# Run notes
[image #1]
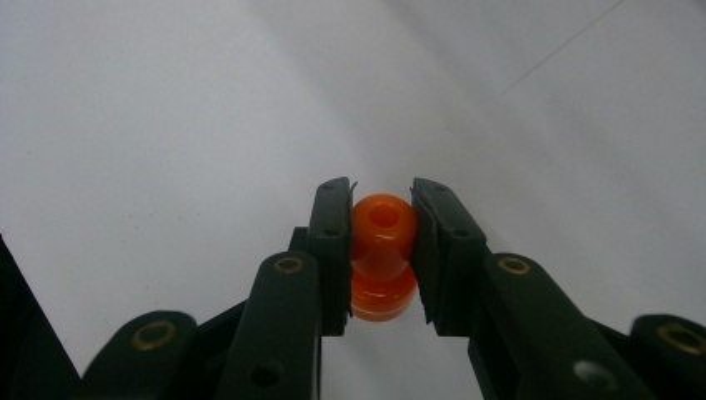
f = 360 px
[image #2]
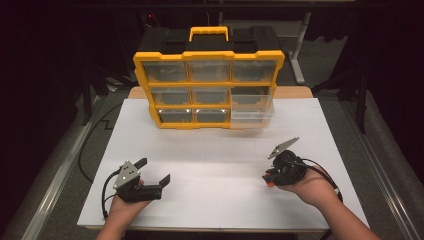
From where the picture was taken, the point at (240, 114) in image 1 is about 16.1 centimetres away.
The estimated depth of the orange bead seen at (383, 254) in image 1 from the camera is 9.4 centimetres.
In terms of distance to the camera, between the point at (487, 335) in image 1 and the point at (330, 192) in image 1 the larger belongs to the point at (330, 192) in image 1.
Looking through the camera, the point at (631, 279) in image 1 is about 14.1 centimetres away.
